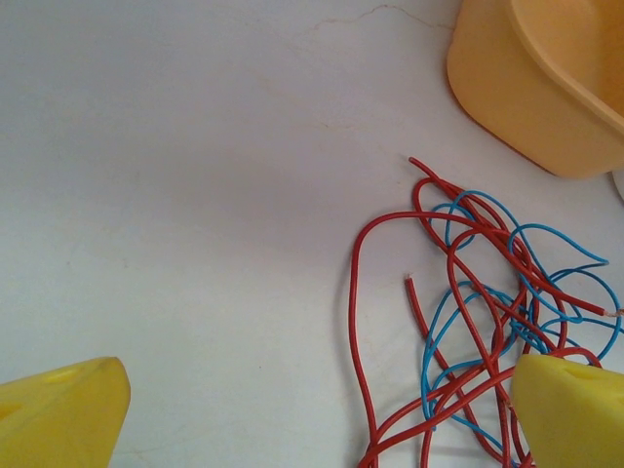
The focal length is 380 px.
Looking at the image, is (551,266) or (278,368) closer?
(278,368)

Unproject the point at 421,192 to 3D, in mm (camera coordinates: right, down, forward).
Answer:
(63, -24, 222)

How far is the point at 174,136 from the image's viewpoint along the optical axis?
0.174 metres

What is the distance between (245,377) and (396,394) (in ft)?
0.242

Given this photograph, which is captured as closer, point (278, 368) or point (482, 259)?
point (278, 368)

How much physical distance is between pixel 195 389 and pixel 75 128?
11.8cm

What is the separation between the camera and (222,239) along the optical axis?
6.70 inches

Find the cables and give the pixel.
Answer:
(487, 302)

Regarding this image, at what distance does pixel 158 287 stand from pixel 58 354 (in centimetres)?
4.0

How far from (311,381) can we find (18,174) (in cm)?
14.5

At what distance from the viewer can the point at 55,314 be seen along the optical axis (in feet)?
0.456

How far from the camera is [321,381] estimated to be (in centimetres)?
17.0

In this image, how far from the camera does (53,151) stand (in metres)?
0.153

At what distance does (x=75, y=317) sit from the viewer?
141 mm

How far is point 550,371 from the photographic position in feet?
0.261

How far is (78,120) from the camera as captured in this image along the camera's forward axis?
16.0 centimetres

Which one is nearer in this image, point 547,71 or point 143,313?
point 143,313

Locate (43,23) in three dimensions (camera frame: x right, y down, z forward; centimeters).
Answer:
(-11.7, -9.1, 16.5)
